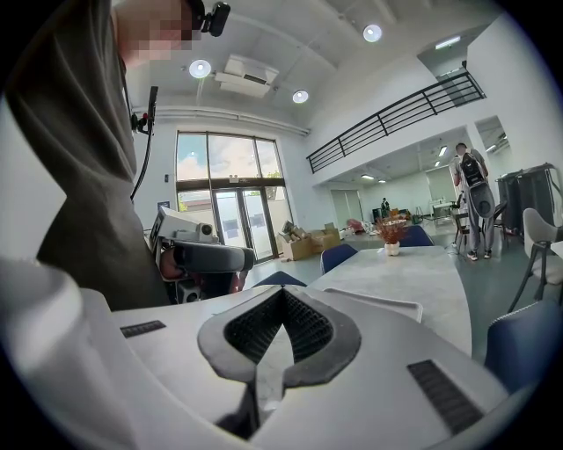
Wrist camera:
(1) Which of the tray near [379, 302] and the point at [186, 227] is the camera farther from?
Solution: The tray near [379, 302] is further away.
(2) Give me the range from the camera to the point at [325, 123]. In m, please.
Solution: Depth: 4.23 metres.
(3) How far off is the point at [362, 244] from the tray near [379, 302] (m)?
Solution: Looks like 4.19 metres.
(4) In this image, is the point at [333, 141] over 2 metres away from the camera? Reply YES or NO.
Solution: YES
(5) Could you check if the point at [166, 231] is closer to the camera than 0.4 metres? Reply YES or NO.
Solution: YES
